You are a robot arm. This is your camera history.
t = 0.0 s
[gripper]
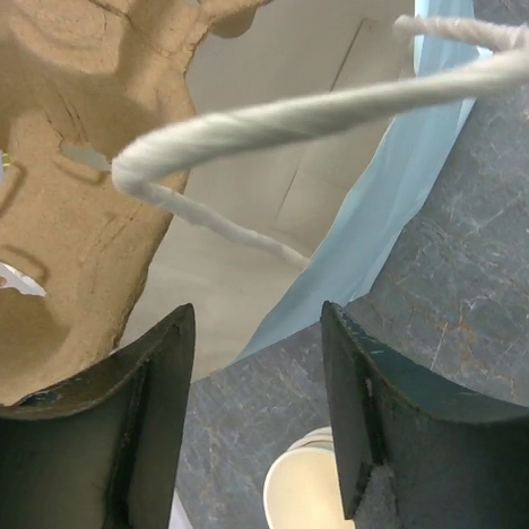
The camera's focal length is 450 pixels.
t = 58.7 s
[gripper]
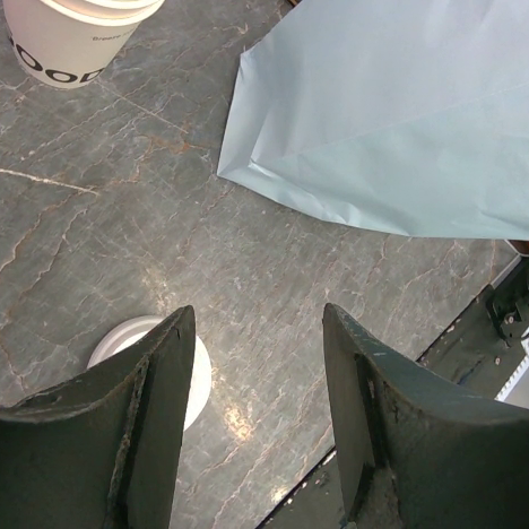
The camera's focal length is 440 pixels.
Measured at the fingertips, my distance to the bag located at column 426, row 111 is 143 millimetres.
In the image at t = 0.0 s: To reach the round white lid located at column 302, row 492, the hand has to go right.
